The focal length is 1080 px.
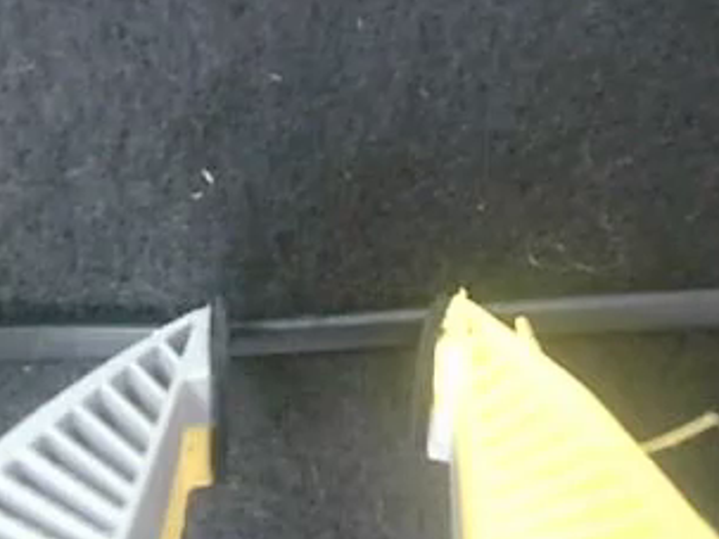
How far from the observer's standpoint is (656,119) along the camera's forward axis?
0.397 feet

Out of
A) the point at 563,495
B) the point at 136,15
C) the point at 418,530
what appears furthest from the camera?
the point at 418,530

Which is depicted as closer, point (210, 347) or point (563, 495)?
point (563, 495)

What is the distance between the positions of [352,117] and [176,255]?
0.026m

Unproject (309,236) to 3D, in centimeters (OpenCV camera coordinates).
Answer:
(-0.6, -0.4, 12.4)

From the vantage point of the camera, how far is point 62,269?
124 mm

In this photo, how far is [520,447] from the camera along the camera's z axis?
100mm

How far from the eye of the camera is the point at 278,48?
117 mm

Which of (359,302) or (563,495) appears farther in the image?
(359,302)

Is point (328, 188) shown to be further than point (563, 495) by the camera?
Yes

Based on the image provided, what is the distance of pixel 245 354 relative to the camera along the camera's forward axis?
0.128m

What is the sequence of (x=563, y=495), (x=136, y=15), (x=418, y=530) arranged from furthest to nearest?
(x=418, y=530) > (x=136, y=15) > (x=563, y=495)

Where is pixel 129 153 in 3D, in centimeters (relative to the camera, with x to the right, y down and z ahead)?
(-2.6, -1.3, 12.1)

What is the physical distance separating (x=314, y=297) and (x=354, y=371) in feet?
0.034

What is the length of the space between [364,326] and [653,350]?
0.112 ft

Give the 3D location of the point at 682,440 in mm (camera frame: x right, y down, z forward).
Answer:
(39, 20, 133)

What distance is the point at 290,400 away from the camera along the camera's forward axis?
0.131 m

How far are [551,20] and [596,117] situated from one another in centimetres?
1.2

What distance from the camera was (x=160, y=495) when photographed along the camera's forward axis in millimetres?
104

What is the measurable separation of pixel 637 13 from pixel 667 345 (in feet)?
0.129

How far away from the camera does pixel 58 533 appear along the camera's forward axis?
0.094 metres

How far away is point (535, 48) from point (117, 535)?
0.066m

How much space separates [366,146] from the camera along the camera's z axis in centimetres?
12.1
